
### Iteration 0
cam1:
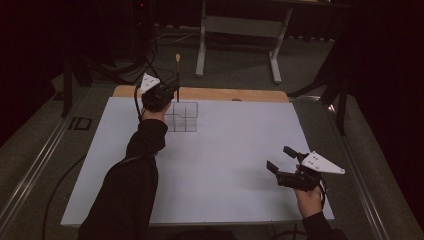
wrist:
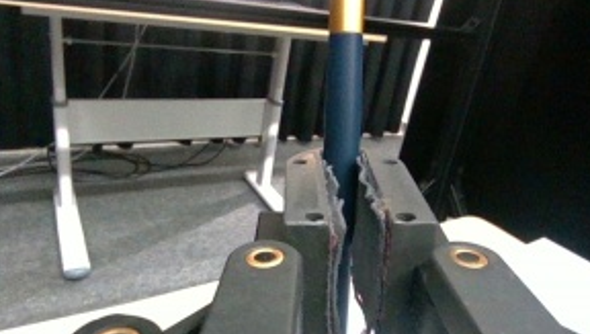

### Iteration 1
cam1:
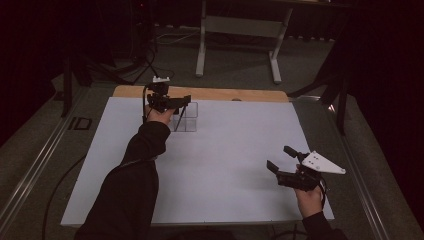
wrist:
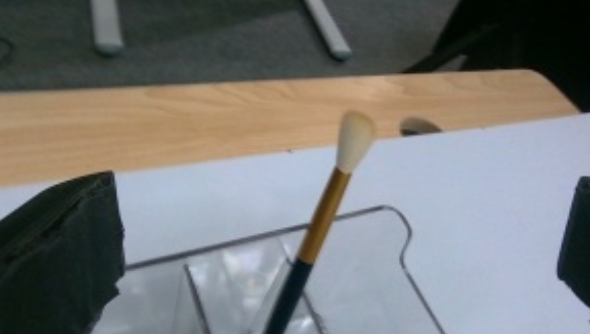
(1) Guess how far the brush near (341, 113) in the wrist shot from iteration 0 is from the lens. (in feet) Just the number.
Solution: 0.3
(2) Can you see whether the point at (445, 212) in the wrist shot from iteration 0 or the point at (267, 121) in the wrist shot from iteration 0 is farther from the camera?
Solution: point at (267, 121) in the wrist shot from iteration 0
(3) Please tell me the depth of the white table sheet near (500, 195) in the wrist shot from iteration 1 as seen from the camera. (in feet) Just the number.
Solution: 1.2
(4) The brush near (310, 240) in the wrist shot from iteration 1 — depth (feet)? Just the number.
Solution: 0.5
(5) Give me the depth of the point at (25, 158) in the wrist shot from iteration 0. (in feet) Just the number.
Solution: 6.0
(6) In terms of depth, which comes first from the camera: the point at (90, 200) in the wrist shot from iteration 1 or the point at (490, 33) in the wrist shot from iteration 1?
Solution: point at (90, 200) in the wrist shot from iteration 1
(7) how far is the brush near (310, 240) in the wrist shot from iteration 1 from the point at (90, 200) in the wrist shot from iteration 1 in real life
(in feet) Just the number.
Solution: 0.3
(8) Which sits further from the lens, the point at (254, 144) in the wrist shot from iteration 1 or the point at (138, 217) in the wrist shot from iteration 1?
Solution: point at (254, 144) in the wrist shot from iteration 1
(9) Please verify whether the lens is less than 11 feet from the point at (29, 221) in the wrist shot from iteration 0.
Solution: yes
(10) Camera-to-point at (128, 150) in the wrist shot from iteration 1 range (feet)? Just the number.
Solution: 1.0
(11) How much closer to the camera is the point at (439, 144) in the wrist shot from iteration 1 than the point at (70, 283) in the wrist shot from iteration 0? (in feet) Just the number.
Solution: 2.9
